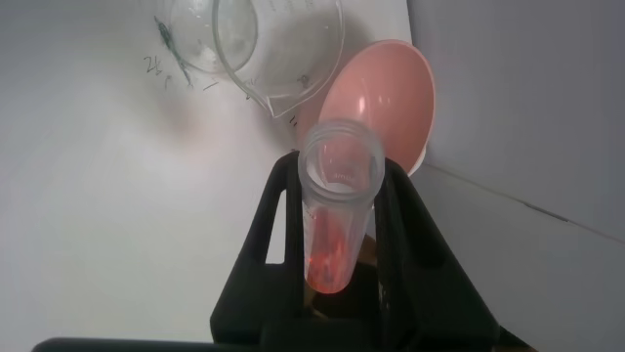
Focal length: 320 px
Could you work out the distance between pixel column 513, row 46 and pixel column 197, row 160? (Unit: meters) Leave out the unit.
0.303
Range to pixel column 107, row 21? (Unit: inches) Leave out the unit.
8.0
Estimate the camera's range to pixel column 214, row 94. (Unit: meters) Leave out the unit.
0.260
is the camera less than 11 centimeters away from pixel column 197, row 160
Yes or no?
No.
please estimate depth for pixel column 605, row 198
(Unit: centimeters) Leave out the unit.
30.5
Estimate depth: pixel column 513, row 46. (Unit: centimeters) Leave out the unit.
28.9
